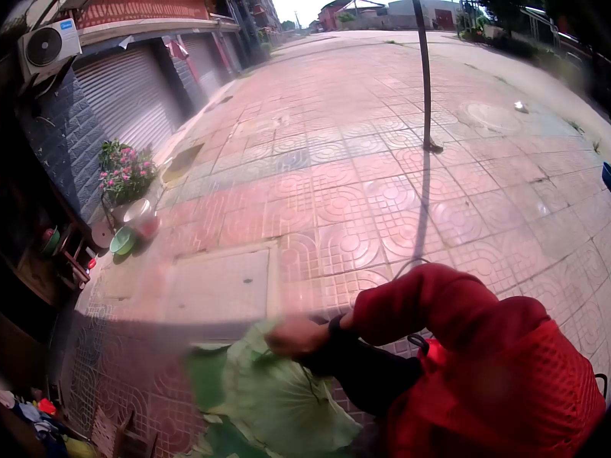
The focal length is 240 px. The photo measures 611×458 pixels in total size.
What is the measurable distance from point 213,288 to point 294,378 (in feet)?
2.409

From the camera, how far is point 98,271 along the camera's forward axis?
1655mm

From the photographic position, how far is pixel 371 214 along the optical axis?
1.338 m

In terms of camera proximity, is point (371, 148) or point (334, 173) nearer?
point (334, 173)

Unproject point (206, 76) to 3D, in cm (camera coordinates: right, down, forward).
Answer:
(-283.3, -439.6, 527.7)

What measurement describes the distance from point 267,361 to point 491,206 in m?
1.605

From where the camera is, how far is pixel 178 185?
88.26 inches

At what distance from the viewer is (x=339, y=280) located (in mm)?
1085

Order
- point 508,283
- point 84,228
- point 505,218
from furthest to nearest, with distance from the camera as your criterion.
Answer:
point 84,228 → point 505,218 → point 508,283

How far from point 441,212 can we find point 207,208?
66.81 inches

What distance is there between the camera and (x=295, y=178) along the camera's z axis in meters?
1.746

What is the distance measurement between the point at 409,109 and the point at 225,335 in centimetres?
312.7

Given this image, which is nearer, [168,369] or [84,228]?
[168,369]

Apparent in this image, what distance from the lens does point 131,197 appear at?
2.042m

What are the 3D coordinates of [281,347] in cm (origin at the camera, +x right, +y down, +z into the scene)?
(-4.6, 23.0, 41.4)

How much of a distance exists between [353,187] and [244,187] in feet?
2.832

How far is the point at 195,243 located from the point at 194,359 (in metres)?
0.864

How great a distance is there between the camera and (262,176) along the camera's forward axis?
6.189 feet

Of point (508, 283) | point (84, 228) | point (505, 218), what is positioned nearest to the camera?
point (508, 283)

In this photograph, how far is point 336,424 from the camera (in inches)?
23.77

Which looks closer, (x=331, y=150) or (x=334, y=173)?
(x=334, y=173)

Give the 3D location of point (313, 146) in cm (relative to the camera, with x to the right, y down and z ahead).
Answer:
(7.2, -75.4, 206.5)

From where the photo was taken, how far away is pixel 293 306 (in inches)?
40.64
